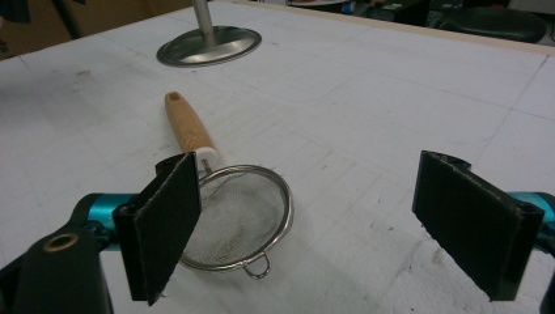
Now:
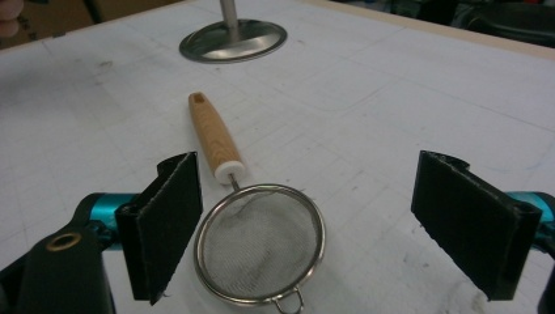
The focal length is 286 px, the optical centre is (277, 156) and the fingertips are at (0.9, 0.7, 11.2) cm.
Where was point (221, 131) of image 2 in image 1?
[196, 123]
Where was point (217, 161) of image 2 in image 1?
[190, 148]
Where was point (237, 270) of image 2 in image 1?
[210, 245]
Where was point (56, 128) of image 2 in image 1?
[32, 133]
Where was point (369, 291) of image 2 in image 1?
[337, 255]
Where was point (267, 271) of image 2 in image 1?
[239, 244]
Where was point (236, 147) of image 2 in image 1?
[211, 138]
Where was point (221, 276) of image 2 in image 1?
[195, 252]
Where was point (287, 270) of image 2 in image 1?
[257, 241]
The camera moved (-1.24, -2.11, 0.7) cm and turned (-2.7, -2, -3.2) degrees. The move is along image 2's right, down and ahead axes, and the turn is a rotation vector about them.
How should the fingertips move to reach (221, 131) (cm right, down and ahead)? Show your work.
In image 1: (196, 123)
Lens distortion: small
Without the rotation = (196, 123) rotated by (2.7, 2, 3.2) degrees = (208, 105)
Parallax in y = 105 - 131 = -26 px
Pixels from centre = 105 - 156 = -51 px
Depth = (focal length * move down - pixels from centre * move ahead) / parallax = (286 * (-2.11) - (-51) * 0.7) / (-26) = (-603.46 - (-35.7)) / (-26) = -567.76 / (-26) = 21.8 cm
Right of the camera = (x - centre x) * depth / focal length = (221 - 277) * 21.8 / 286 = -4.3 cm
Down from the camera = (y - centre y) * depth / focal length = (131 - 156) * 21.8 / 286 = -1.9 cm
From the fingertips = (right, down, depth) - fingertips = (-4.3, -1.9, 21.8) - (0.9, 0.7, 11.2) = (-5.2, -2.6, 10.6) cm
If I closed now, would that point be between the fingertips? no
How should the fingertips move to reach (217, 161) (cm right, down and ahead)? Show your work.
In image 1: (190, 148)
Lens distortion: small
Without the rotation = (190, 148) rotated by (2.7, 2, 3.2) degrees = (202, 130)
Parallax in y = 130 - 161 = -31 px
Pixels from centre = 130 - 156 = -26 px
Depth = (focal length * move down - pixels from centre * move ahead) / parallax = (286 * (-2.11) - (-26) * 0.7) / (-31) = (-603.46 - (-18.2)) / (-31) = -585.26 / (-31) = 18.9 cm
Right of the camera = (x - centre x) * depth / focal length = (217 - 277) * 18.9 / 286 = -4.0 cm
Down from the camera = (y - centre y) * depth / focal length = (161 - 156) * 18.9 / 286 = 0.3 cm
From the fingertips = (right, down, depth) - fingertips = (-4.0, 0.3, 18.9) - (0.9, 0.7, 11.2) = (-4.9, -0.4, 7.7) cm
If I closed now, would that point be between the fingertips? no
